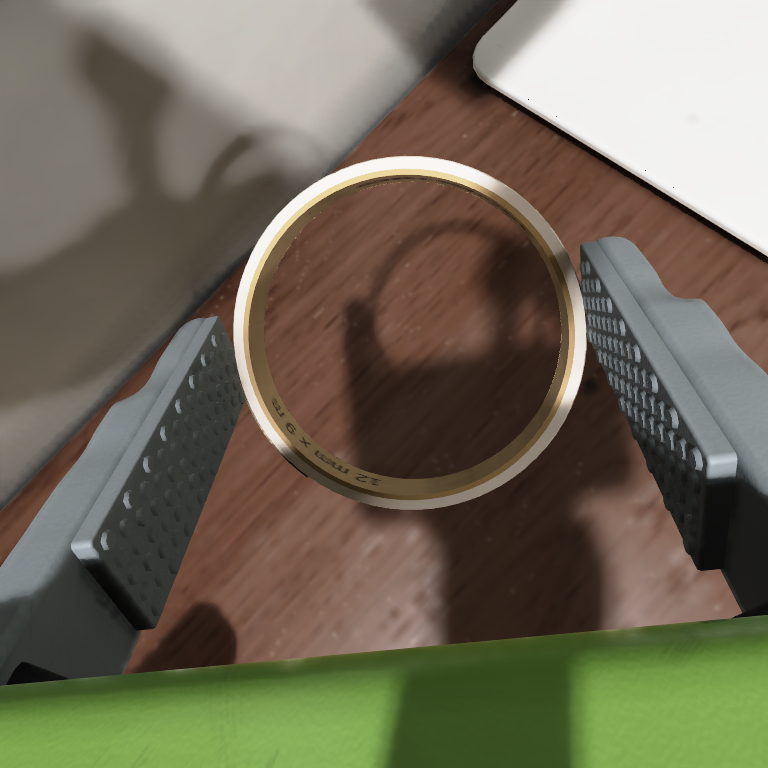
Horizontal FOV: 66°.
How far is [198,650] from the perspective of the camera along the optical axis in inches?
11.49

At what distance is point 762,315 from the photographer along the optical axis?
27.8 centimetres

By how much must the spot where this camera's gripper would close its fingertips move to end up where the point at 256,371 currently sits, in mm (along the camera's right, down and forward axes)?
(-36, 14, 3)

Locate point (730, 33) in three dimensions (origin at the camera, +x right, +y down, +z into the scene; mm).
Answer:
(175, -177, 301)

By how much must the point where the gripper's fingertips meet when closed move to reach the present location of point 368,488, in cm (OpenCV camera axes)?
(-0.8, 4.3, 0.4)

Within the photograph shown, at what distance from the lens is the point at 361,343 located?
0.318 metres

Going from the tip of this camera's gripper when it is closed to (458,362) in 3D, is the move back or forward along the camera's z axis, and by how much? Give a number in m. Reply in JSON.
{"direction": "forward", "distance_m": 0.158}

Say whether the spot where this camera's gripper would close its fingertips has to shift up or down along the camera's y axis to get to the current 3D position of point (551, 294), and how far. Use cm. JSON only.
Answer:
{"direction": "up", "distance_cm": 2.9}

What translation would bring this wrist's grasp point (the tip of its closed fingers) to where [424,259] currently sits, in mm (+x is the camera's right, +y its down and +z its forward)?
(18, -51, 178)

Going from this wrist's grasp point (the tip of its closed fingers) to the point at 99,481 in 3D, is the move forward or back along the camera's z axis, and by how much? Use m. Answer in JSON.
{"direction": "back", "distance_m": 0.048}

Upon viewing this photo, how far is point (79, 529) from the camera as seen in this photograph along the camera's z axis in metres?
0.089

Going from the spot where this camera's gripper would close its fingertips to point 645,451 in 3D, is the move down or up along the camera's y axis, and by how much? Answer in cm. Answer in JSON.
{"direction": "down", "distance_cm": 2.9}

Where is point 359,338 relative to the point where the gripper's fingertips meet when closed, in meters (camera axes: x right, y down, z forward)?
(-0.017, -0.007, 0.174)

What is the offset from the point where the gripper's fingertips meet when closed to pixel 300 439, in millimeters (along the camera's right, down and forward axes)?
(-26, 31, 9)

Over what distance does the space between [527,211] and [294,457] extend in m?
0.080

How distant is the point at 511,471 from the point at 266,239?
80 millimetres

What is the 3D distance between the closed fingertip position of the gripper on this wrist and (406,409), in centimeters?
16.0

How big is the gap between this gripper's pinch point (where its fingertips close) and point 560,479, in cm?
16.6

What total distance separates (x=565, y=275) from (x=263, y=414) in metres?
0.079

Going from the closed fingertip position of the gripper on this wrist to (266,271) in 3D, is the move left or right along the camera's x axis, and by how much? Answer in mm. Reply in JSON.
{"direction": "left", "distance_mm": 33}
